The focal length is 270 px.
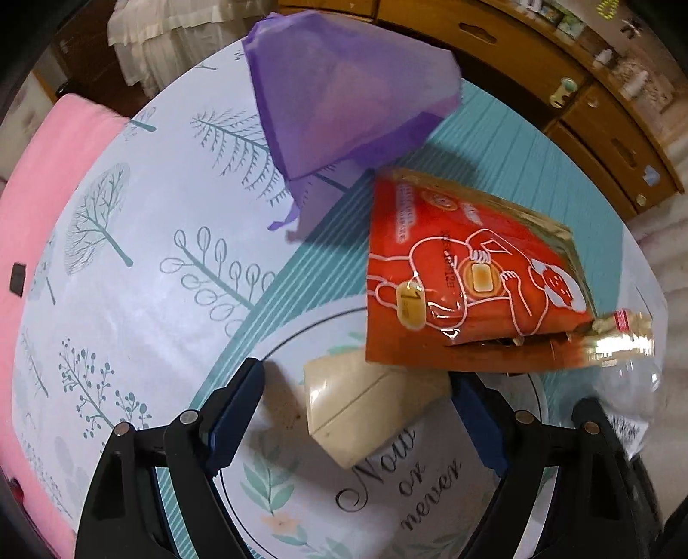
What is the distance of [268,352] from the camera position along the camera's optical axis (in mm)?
118

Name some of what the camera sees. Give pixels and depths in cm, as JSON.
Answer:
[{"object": "purple plastic bag", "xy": [344, 103], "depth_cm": 7.8}, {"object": "printed tablecloth", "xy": [129, 301], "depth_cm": 11.6}, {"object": "small beige box", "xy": [361, 409], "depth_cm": 9.2}]

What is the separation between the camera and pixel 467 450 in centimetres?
11.4

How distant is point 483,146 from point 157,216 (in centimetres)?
23.1

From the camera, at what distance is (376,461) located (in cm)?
11.0

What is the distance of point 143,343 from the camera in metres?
0.112

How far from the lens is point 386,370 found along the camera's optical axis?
0.311 ft

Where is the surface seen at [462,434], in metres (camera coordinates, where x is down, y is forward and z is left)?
(0.075, 0.116, -0.057)

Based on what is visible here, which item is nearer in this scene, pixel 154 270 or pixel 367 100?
pixel 367 100

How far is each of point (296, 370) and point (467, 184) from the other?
148mm

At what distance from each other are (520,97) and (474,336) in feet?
2.216

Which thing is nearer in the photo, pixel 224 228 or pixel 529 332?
pixel 529 332

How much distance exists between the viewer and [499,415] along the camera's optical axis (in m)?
0.072

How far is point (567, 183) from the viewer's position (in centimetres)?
16.1

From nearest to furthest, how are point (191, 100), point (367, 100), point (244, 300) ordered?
point (367, 100) → point (244, 300) → point (191, 100)

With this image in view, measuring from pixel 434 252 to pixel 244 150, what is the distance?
13.5cm

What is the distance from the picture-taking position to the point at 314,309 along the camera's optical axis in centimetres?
12.4

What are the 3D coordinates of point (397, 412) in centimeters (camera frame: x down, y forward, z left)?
(4.6, 9.3, -1.7)
